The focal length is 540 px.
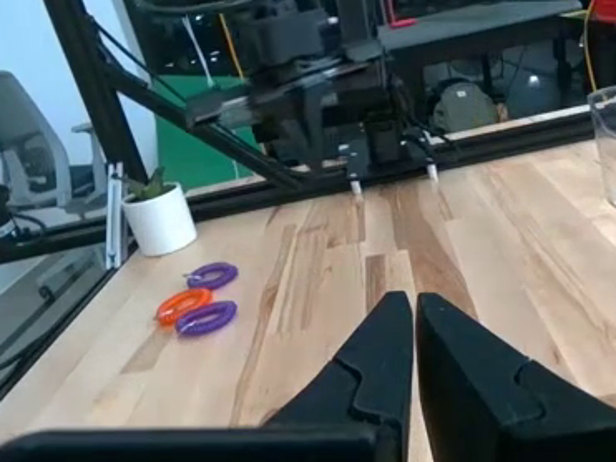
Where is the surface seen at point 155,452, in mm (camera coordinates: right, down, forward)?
(-10, 14, 36)

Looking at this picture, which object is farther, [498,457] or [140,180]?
[140,180]

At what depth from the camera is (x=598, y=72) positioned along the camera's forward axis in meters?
2.181

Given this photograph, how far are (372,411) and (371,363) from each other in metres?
0.013

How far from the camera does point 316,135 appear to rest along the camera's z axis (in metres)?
0.478

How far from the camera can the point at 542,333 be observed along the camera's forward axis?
0.361 metres

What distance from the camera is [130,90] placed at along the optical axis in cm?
72.3

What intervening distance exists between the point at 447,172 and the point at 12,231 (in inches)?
25.74

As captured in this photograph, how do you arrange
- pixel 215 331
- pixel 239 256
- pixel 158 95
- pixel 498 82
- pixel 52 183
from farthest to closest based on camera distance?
pixel 498 82
pixel 52 183
pixel 158 95
pixel 239 256
pixel 215 331

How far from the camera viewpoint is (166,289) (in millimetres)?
608

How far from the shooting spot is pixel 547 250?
465 millimetres

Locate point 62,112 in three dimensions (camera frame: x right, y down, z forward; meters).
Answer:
(-1.417, -0.692, 3.281)

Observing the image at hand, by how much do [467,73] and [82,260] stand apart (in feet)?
8.600

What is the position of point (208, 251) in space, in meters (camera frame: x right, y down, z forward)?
(-0.120, 0.025, 0.683)

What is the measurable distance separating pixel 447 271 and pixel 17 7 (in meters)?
3.375

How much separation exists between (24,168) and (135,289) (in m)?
2.227

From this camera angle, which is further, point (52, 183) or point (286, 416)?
point (52, 183)

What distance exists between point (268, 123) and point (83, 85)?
34.6cm

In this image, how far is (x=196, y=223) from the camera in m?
0.794

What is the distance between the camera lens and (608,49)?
2.097 m

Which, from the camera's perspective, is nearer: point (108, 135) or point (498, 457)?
point (498, 457)

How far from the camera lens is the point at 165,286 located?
0.614 meters

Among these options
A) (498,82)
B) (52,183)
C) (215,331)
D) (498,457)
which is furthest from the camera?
(498,82)
